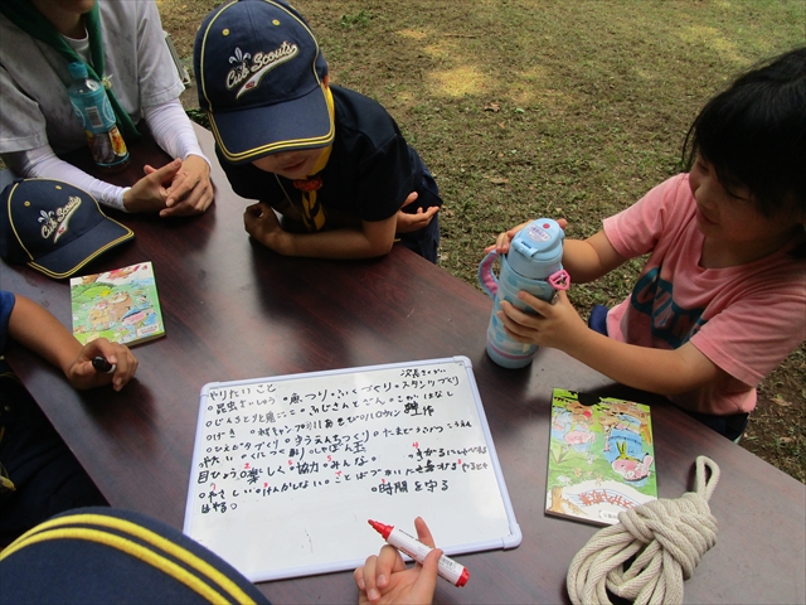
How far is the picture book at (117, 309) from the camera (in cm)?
108.1
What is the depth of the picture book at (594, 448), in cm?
81.2
